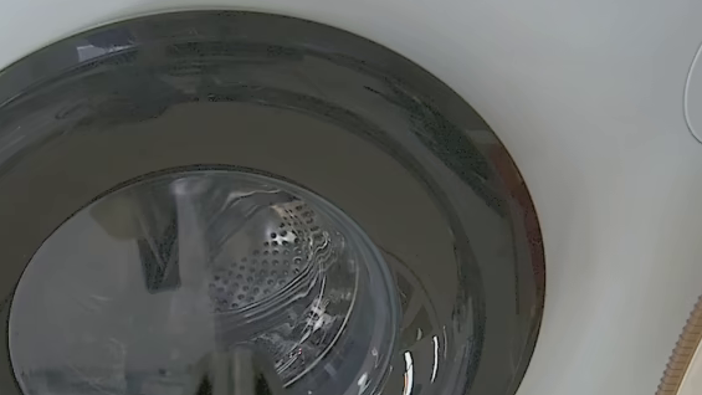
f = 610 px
Question: Tell me the distance from the camera to the spot at (142, 298). [centimeters]
Answer: About 49.2 cm

Question: Tell me the distance from the camera to the spot at (372, 354). [centimeters]
Answer: About 54.2 cm

Question: Tell me the distance from the camera to the spot at (167, 345). [centimeters]
Answer: About 51.8 cm

